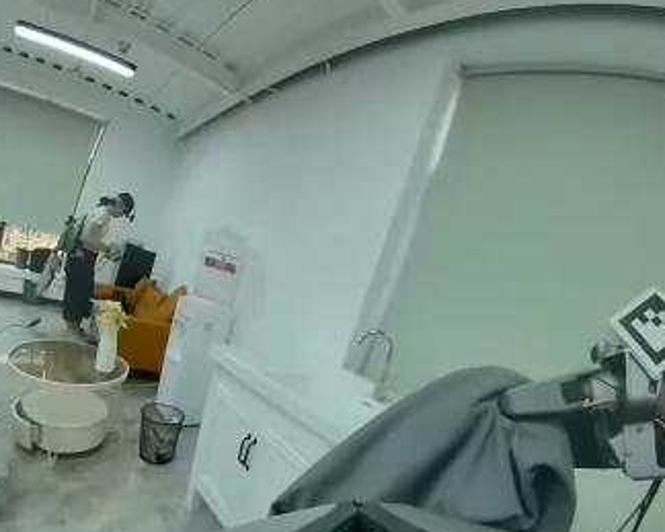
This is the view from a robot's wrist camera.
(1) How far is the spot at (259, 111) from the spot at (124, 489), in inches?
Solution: 123.0 in
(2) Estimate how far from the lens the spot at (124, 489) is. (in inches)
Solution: 40.9 in
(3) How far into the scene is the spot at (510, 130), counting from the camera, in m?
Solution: 1.402 m
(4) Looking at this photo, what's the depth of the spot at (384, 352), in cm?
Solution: 141.2 cm
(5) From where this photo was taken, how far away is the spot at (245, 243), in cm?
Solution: 213.0 cm
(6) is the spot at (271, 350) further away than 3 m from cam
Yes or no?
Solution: no
